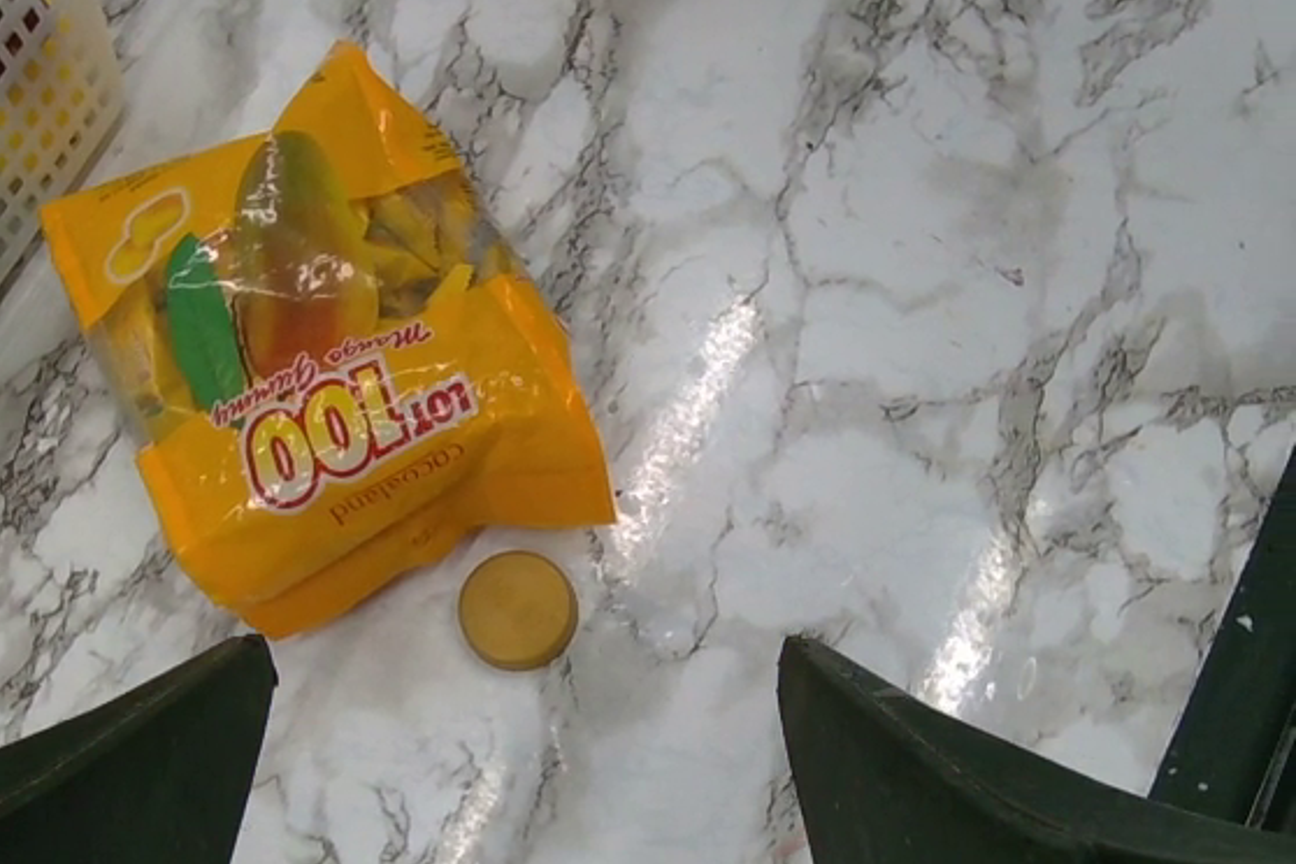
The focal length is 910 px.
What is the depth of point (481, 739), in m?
0.306
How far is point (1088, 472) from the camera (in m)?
0.313
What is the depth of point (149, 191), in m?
0.282
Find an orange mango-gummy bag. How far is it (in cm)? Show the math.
Location: (328, 347)
Edge pixels: (246, 140), (417, 565)
Apparent span = √((417 − 246)² + (565 − 140)²) = 458 px
Actual span ≈ 14.3 cm
Distance = focal length × actual span / apparent span = 910 × 14.3 / 458 = 28.4 cm
